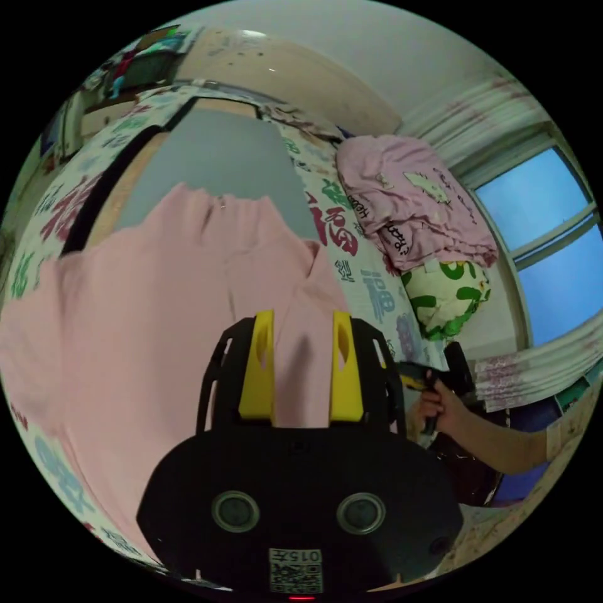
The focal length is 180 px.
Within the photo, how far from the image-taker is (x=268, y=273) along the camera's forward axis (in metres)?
0.385

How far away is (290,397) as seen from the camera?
31.1cm

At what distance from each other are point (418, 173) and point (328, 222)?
756 millimetres

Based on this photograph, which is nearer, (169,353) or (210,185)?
(169,353)

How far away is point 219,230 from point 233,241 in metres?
0.042

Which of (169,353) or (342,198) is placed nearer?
(169,353)

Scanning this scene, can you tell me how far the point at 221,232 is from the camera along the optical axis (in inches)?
13.49

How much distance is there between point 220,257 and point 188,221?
117 millimetres

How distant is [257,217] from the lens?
0.399 m

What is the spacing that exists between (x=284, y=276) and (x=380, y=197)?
0.640 m

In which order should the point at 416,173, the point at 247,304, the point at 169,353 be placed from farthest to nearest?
the point at 416,173 > the point at 247,304 > the point at 169,353

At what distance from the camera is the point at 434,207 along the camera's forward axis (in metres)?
0.638

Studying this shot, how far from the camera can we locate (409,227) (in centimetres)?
66.6

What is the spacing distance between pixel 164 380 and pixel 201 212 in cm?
34.8

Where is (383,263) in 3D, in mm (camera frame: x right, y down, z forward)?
(357, -197, 726)

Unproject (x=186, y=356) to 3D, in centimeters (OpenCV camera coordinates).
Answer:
(-19.7, 8.2, 25.2)

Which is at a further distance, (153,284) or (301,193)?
(301,193)

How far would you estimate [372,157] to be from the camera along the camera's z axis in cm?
72.4

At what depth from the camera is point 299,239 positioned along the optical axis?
0.456 meters

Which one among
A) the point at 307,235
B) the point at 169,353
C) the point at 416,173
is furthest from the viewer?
the point at 416,173

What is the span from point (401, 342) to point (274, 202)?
66.1 cm

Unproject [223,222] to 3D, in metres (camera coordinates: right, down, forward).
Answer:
(-0.181, -0.193, 0.350)

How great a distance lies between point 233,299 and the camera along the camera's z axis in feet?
1.073
